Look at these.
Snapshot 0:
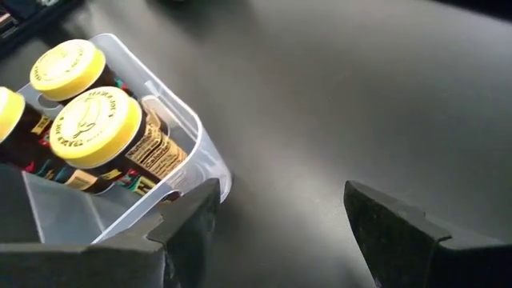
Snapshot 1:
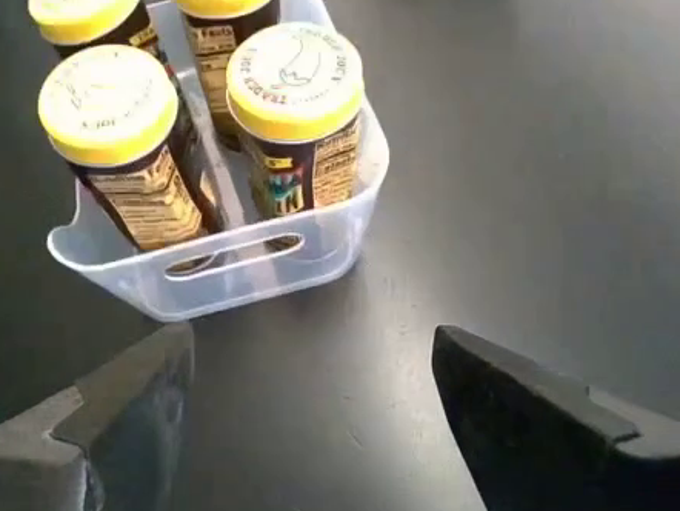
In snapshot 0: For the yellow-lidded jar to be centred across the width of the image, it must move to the right.
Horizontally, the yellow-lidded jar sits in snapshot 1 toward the left.
